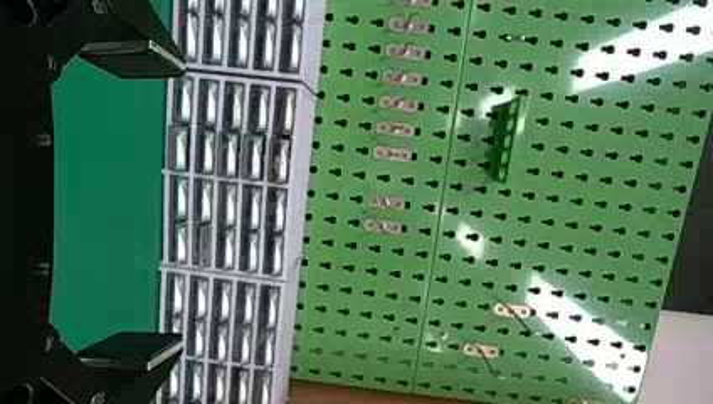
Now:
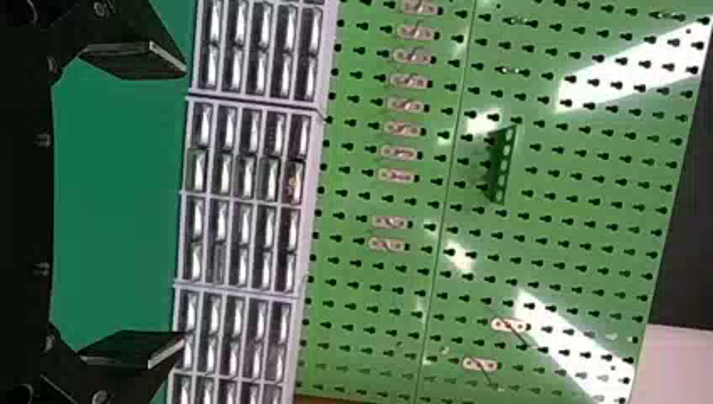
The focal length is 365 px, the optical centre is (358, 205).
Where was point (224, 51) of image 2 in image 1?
[204, 19]
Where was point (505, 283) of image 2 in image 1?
[508, 267]
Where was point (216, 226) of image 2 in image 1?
[200, 206]
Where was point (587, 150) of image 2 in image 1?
[599, 124]
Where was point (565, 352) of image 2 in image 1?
[572, 339]
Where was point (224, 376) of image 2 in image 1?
[213, 360]
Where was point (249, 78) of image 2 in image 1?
[231, 49]
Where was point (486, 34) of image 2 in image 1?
out of view
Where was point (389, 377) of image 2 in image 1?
[386, 363]
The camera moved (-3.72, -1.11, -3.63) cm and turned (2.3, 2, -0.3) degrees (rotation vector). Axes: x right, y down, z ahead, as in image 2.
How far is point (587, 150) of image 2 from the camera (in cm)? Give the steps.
Match in image 1: (599, 124)
Lens distortion: small
With the camera's turn undone = (599, 124) rotated by (-2.3, -2, 0.3) degrees = (580, 142)
Disparity in y = 142 − 150 = -8 px, too small to triangulate
Depth ≈ 77.3 cm
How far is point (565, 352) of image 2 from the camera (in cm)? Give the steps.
Match in image 1: (572, 339)
Lens distortion: small
With the camera's turn undone = (572, 339) rotated by (-2.3, -2, 0.3) degrees = (558, 354)
Disparity in x = 558 − 565 = -7 px, too small to triangulate
Depth ≈ 82.7 cm
